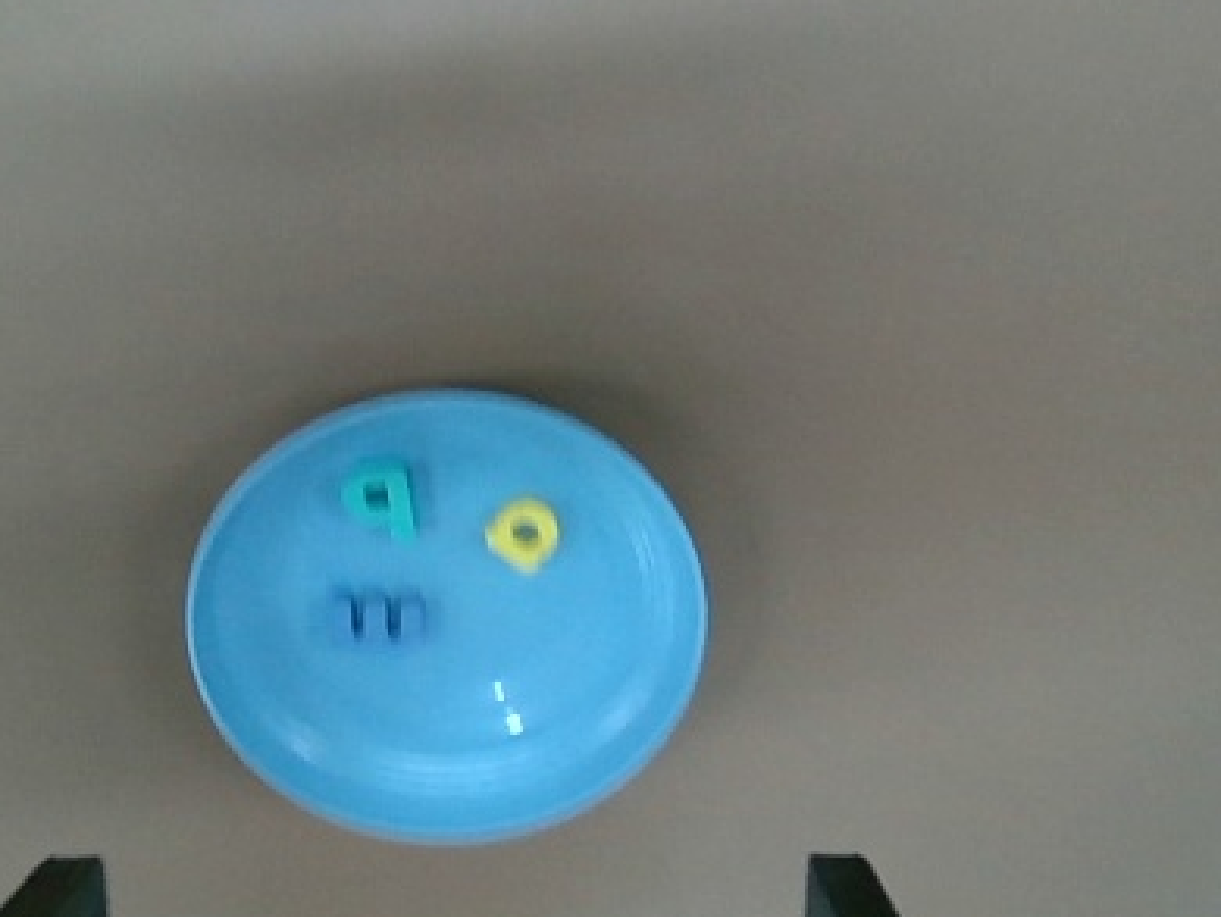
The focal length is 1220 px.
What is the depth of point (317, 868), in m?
0.535
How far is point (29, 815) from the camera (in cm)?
51.2
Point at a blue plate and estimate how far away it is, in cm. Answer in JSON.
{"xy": [446, 602], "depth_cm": 48.2}
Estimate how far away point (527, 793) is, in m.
0.502
